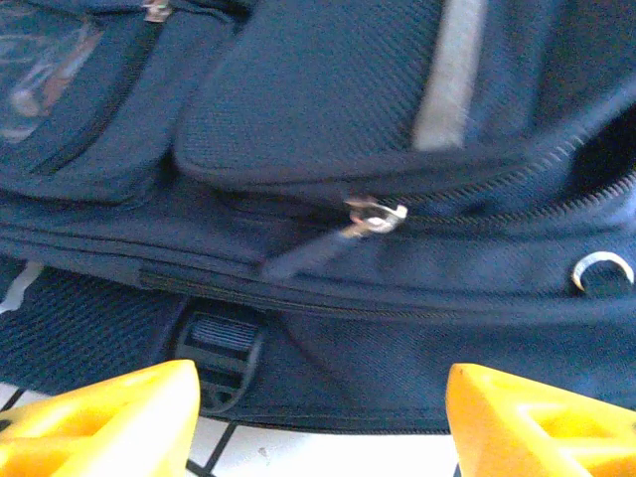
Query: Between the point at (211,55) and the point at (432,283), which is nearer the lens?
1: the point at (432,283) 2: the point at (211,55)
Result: 1
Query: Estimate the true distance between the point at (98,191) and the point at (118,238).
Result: 0.020 metres
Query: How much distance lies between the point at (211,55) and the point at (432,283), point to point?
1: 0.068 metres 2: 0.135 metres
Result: 2
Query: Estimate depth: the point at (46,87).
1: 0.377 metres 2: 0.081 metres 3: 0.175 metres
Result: 3
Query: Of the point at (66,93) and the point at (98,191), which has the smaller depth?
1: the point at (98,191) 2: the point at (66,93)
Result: 1
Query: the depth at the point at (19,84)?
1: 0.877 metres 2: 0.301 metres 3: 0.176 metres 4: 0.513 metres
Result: 3
